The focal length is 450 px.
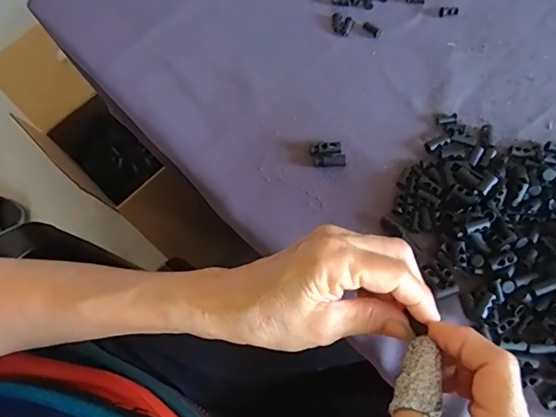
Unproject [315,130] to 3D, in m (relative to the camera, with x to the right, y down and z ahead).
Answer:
(0.030, -0.063, 0.362)

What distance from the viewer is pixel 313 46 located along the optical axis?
38.9cm

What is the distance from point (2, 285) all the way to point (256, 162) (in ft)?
0.601

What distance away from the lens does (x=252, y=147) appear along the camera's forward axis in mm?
357

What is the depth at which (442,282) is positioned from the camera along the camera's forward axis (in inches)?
12.08

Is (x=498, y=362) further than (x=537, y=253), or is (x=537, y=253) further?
(x=537, y=253)

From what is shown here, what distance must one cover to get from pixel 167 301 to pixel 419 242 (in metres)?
0.180

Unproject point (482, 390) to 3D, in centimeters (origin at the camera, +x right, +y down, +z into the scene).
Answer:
(9.6, 8.6, 20.7)

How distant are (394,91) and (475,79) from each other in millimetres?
71

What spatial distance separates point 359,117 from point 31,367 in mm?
295

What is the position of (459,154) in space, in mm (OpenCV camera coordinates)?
(140, -41, 339)

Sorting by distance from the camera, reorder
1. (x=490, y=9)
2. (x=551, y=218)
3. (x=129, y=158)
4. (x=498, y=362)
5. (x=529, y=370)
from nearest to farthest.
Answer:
(x=498, y=362) → (x=529, y=370) → (x=551, y=218) → (x=490, y=9) → (x=129, y=158)

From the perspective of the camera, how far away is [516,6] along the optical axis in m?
0.393

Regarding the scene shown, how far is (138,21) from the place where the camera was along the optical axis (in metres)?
0.405

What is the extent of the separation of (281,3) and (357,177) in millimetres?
184

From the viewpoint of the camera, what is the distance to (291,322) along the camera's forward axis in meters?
0.238

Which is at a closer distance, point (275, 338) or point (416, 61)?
point (275, 338)

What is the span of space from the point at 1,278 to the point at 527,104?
40.1cm

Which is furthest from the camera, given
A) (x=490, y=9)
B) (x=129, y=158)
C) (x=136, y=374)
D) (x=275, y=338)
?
(x=129, y=158)

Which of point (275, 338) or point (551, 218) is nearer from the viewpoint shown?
point (275, 338)

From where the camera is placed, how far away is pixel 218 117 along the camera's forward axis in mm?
370

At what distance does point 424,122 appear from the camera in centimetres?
35.7

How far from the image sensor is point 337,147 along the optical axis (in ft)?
1.143
